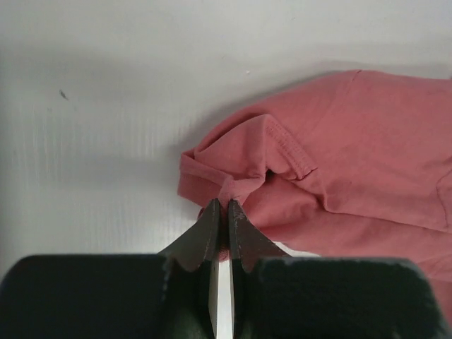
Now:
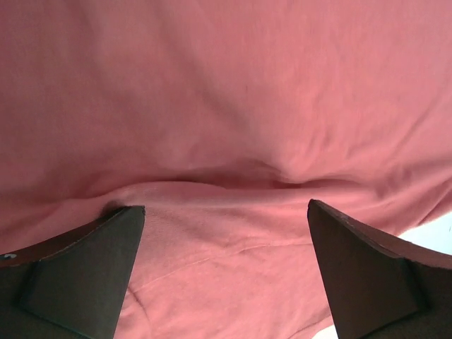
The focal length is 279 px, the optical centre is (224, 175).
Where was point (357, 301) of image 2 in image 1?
on the gripper
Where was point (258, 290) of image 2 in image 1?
hidden
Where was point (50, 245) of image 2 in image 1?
on the gripper
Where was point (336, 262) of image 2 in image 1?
on the gripper
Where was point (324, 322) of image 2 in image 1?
hidden
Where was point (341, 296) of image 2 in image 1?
on the gripper
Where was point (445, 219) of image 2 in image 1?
out of view
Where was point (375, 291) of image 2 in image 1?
on the gripper
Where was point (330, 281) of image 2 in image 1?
on the gripper
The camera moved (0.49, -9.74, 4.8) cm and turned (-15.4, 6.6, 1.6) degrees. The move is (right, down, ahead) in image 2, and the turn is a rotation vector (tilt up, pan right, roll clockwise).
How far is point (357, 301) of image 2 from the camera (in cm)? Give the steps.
Match in image 1: it moves with the camera, so can't triangulate
Depth by eye ≈ 9.3 cm
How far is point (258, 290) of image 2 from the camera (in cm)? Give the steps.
Match in image 1: hidden, so can't triangulate
Depth by eye ≈ 21.2 cm
